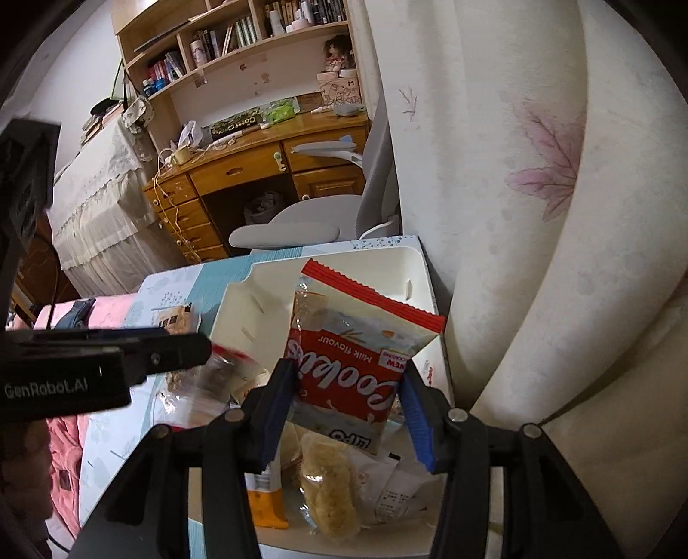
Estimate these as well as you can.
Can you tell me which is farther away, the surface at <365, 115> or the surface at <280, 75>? Farther: the surface at <280, 75>
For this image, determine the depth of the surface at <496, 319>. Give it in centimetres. It's about 16.7 centimeters away.
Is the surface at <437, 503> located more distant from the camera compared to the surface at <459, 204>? nope
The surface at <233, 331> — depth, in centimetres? 30.8 centimeters, roughly.
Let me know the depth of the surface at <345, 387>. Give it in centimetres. Close to 10.5 centimeters.
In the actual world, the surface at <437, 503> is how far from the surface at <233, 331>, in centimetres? That's roughly 30.3 centimeters.
